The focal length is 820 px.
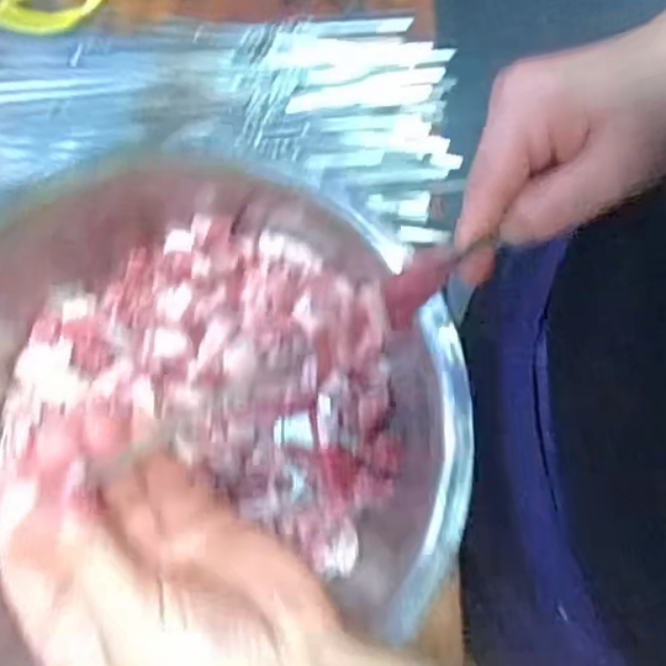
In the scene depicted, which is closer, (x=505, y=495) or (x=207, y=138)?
(x=505, y=495)

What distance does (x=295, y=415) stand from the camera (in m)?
0.555

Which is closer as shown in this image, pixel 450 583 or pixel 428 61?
pixel 450 583

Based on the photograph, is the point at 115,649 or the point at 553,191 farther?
the point at 553,191

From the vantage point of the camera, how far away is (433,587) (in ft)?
1.405

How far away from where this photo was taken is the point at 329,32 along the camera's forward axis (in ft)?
1.976

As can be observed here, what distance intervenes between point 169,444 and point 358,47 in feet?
1.043

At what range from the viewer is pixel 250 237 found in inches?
21.53

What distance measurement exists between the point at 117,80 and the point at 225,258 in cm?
16.7

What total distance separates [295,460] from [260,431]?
3.0cm

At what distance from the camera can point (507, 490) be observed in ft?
1.411

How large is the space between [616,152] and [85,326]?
0.377 m

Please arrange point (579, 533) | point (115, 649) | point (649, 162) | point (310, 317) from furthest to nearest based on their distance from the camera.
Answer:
point (310, 317)
point (579, 533)
point (649, 162)
point (115, 649)

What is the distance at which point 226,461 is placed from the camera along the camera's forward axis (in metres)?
0.552

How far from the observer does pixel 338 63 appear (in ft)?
1.956

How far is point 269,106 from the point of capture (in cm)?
58.4

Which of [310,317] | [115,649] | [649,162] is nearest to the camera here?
[115,649]

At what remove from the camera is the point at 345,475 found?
552mm

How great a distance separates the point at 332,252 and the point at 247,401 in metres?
0.114

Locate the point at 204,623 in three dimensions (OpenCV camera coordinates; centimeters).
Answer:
(-4.2, 9.6, 28.4)

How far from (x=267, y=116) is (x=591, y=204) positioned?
319mm

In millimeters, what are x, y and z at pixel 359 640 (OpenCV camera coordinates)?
(10, 107, 298)

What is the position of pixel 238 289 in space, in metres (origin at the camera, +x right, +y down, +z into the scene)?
(-0.062, -0.029, 0.540)
